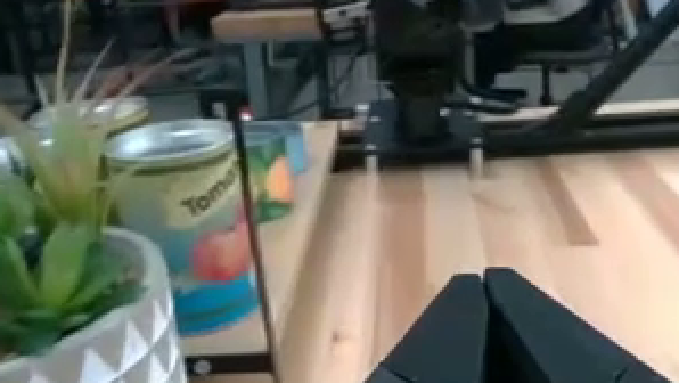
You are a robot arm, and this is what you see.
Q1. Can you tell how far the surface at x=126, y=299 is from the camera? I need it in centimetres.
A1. 26.6 centimetres

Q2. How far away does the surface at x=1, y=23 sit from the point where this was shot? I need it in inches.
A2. 138.2 inches

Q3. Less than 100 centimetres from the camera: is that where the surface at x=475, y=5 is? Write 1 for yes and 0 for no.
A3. 1

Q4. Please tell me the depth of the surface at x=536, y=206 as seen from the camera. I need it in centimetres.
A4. 62.9 centimetres

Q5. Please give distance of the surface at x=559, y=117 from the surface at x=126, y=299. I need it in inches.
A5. 22.8 inches

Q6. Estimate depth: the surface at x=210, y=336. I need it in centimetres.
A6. 39.2 centimetres

